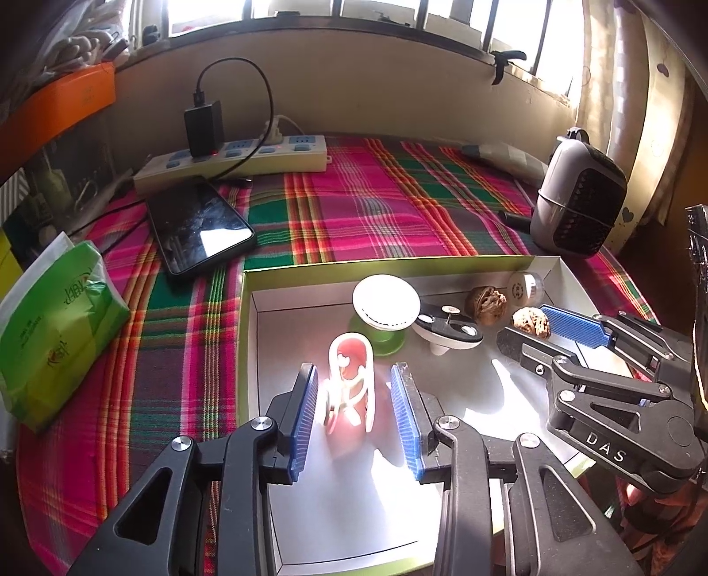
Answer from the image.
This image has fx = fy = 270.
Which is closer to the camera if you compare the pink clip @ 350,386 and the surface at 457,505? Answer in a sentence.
Checking the pink clip @ 350,386 against the surface at 457,505, the one with less depth is the surface at 457,505.
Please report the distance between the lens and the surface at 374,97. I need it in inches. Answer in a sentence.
The distance between the lens and the surface at 374,97 is 14.3 in.
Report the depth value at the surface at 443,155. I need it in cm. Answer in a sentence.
The distance between the lens and the surface at 443,155 is 39.8 cm.
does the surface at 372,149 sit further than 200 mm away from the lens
yes
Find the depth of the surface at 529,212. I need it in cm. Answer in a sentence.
From where the picture was taken, the surface at 529,212 is about 31.0 cm away.
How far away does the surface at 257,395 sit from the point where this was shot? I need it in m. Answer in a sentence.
In this image, the depth of the surface at 257,395 is roughly 0.125 m.
